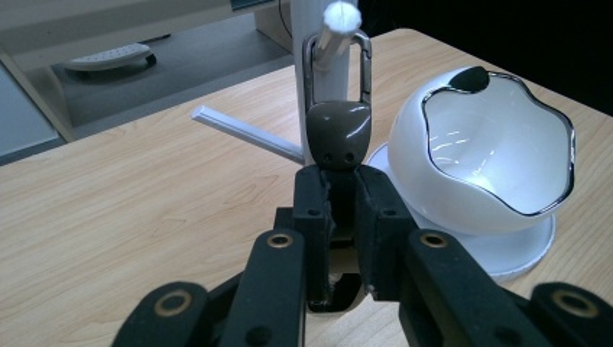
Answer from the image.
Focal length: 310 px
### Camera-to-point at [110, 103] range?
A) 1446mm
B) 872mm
A) 1446mm

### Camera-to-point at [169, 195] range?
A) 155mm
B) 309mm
B) 309mm

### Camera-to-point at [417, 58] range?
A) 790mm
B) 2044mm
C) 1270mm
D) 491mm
D) 491mm

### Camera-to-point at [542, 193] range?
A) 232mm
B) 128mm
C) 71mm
A) 232mm

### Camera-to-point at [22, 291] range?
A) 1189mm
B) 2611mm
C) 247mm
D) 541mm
C) 247mm

